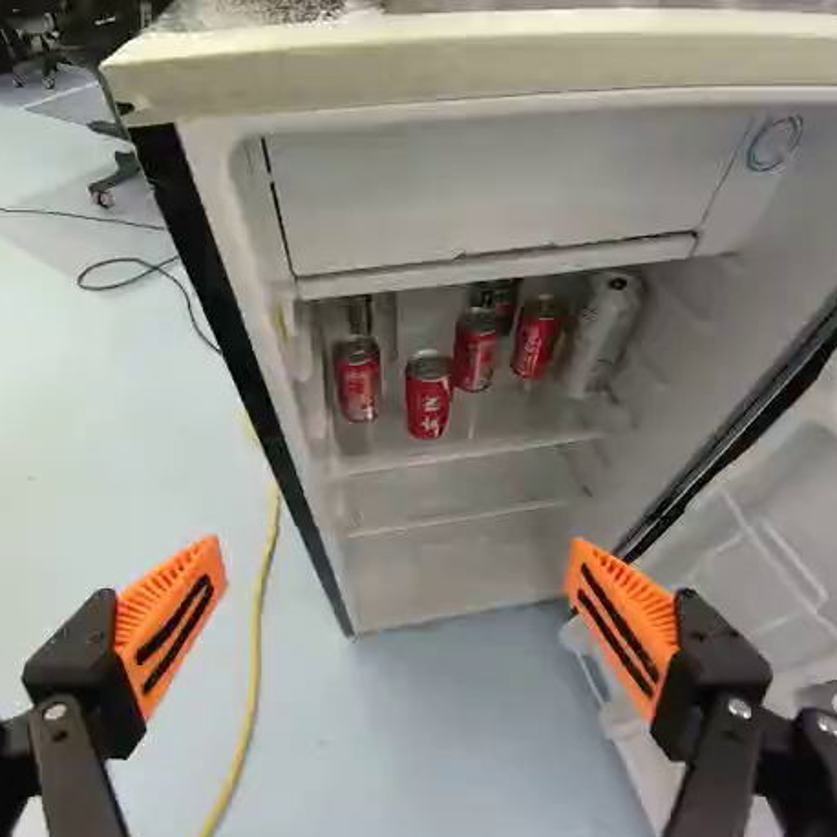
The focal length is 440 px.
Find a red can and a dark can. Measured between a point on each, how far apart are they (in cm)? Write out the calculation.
Red can: at (428, 370), depth ≈ 49.5 cm
Dark can: at (355, 355), depth ≈ 51.0 cm
Difference in the image plane ≈ 8.7 cm
Depth difference = 51.0 - 49.5 = 1.5 cm
Distance = sqrt(difference in the image plane^2 + depth difference^2) = sqrt(8.7^2 + 1.5^2) = 8.8 cm
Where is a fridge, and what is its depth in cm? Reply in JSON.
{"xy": [364, 163], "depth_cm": 26.9}
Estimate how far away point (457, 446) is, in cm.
56.4
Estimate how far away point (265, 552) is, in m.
0.88
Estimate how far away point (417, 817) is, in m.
0.62
